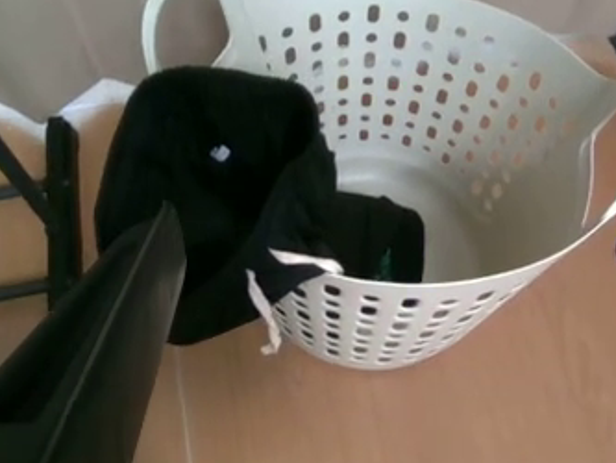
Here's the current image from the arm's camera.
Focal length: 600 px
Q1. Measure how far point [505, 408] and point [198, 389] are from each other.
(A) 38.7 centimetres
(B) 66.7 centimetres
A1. (A) 38.7 centimetres

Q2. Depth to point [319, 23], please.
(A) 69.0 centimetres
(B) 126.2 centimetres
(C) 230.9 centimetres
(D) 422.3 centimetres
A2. (A) 69.0 centimetres

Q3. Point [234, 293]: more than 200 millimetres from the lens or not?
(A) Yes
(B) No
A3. (A) Yes

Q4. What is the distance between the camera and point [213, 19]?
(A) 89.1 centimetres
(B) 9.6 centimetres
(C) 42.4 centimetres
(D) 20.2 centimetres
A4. (A) 89.1 centimetres

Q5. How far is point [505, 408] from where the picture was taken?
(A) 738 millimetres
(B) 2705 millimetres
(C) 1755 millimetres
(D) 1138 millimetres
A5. (A) 738 millimetres

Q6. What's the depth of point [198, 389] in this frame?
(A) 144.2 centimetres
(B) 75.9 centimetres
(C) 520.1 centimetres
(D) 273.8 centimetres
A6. (B) 75.9 centimetres

